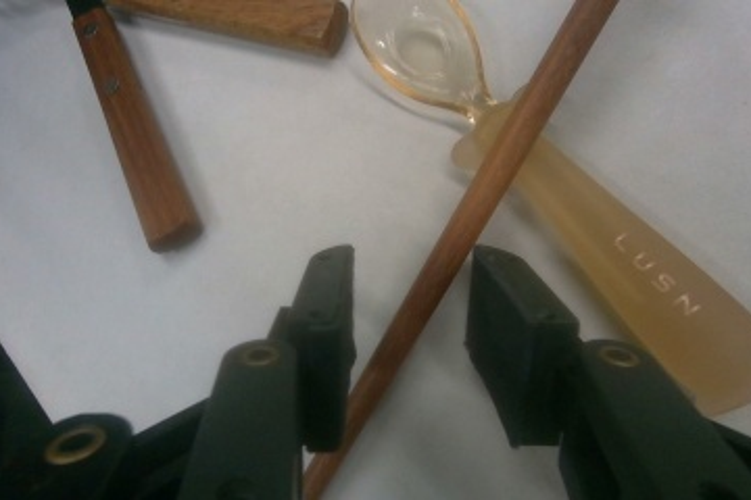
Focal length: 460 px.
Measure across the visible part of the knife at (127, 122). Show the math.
Physical size ≈ 1.4 cm
Edges: (110, 128), (151, 114)
Size in pixels = √((151 - 110)² + (128 - 114)²) = 43 px
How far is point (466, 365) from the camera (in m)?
0.109
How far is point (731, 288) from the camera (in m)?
0.097
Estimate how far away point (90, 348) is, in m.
0.143
